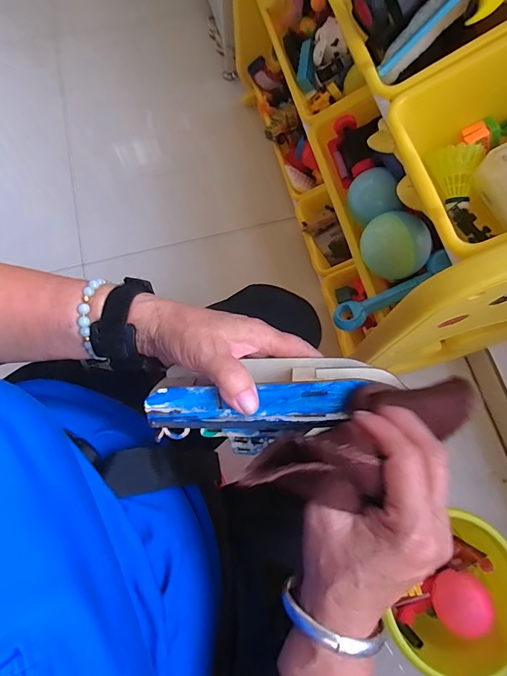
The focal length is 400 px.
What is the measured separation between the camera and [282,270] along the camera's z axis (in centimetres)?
101.3

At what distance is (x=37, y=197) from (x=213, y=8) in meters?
0.805

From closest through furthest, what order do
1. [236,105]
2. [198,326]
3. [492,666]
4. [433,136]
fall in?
[198,326] → [433,136] → [492,666] → [236,105]

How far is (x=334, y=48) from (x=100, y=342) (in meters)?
0.695

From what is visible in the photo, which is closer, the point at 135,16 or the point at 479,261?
the point at 479,261

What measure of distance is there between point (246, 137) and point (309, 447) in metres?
1.130

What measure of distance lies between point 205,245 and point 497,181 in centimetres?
71.7

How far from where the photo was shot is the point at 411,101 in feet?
1.277

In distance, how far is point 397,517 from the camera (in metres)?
0.209

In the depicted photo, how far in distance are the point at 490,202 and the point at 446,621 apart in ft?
2.117

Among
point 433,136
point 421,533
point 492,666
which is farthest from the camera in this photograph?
point 492,666

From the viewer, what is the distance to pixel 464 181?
1.422 feet

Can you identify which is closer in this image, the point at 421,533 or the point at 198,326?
the point at 421,533

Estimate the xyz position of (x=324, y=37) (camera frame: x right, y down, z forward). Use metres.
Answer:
(0.129, -0.543, 0.663)

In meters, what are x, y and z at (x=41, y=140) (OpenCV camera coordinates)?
(-0.728, -0.683, 1.303)

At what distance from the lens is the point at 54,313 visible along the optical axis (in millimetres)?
297

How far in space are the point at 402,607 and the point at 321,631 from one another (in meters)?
0.572

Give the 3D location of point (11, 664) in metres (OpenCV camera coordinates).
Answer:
(-0.094, 0.125, 0.168)

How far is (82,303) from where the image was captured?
0.971ft

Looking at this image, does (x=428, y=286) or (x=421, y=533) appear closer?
(x=421, y=533)

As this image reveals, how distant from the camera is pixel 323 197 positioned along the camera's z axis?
2.795 ft

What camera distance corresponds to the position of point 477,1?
0.346 metres

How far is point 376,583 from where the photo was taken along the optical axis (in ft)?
0.685
